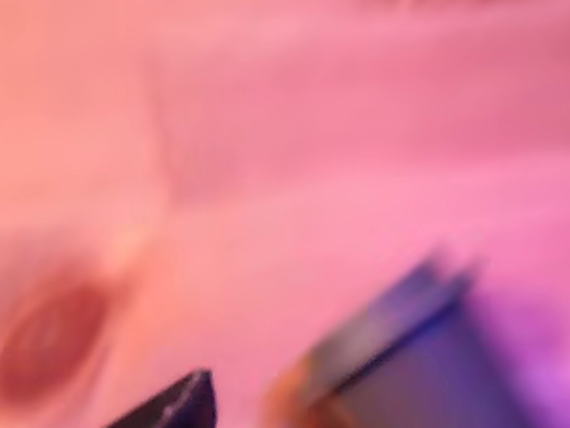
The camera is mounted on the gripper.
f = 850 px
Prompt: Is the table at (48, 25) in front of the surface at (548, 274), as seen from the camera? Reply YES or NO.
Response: NO

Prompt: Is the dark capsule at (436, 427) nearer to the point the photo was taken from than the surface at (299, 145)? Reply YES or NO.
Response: YES

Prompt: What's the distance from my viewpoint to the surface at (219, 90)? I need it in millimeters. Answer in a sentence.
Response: The distance from the camera to the surface at (219, 90) is 185 millimeters.

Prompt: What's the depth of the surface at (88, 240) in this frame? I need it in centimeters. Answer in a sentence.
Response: From the lens, the surface at (88, 240) is about 16.6 centimeters away.

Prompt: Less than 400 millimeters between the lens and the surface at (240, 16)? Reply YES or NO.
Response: YES

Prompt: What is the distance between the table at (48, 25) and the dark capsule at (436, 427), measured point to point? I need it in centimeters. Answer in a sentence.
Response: In the real scene, the table at (48, 25) and the dark capsule at (436, 427) are separated by 12.2 centimeters, point to point.

